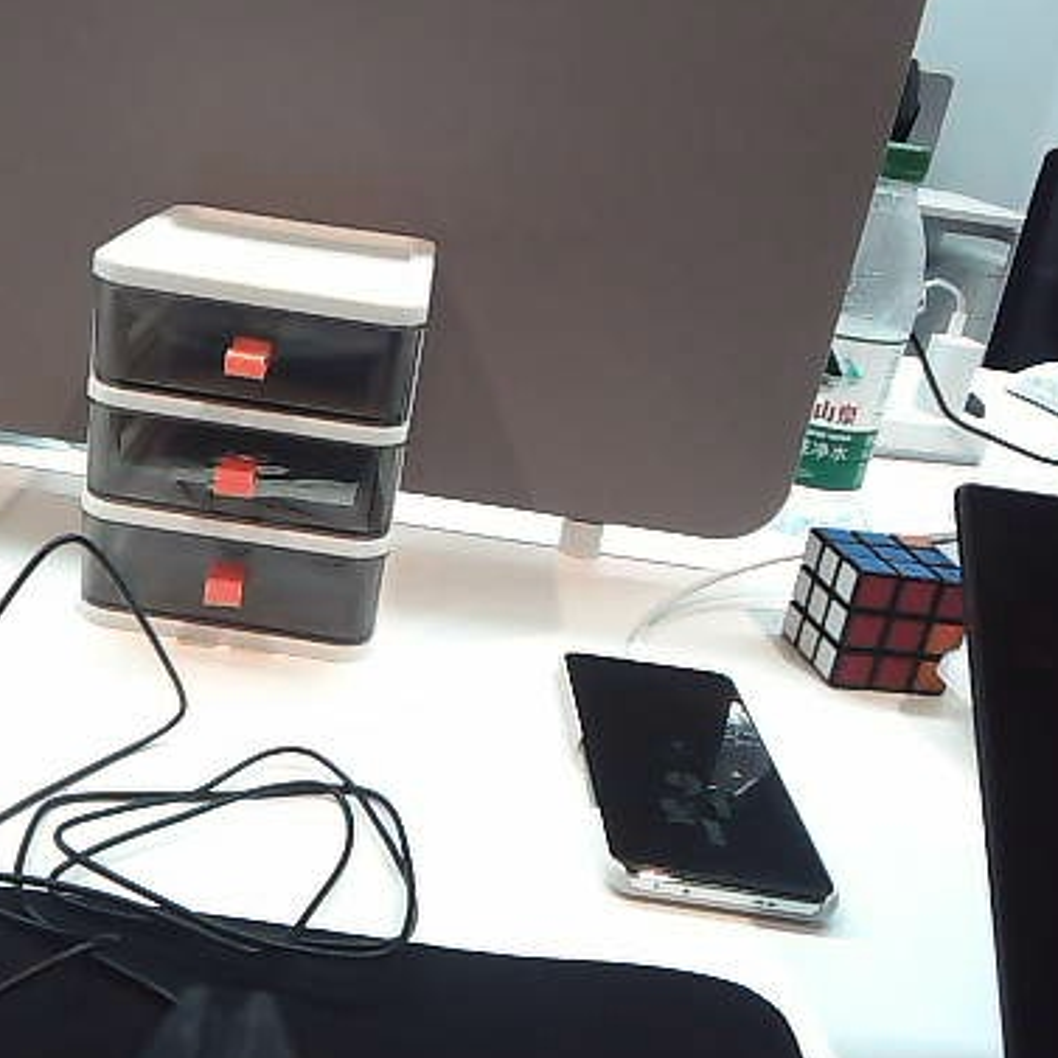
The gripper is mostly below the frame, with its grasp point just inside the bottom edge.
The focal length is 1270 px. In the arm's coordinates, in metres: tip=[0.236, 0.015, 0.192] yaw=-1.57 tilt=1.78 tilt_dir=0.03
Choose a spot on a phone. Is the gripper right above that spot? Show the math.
Phone: pixel (700, 787)
Going straight down, the gripper lands: below the picture
Error right in the picture ~ 0.152 m
Error up in the picture ~ 0.336 m
Picture right, in the arm's axes = (cos(yaw), sin(yaw)) = (cos(-1.57), sin(-1.57)) = (0.001, -1.000)
Picture up, in the arm's axes = (-sin(yaw), cos(yaw)) = (1.000, 0.001)
Move = error right * picture right + error up * picture up = 0.152 * (0.001, -1.000) + 0.336 * (1.000, 0.001) = (0.336, -0.152) m
Goal = tip + move = (0.236, 0.015) + (0.336, -0.152) = (0.572, -0.137) m
Distance to move = sqrt(0.336**2 + (-0.152)**2) = 0.369 m
Lined up (within 0.02 m)? 0.369 >= 0.02, so no
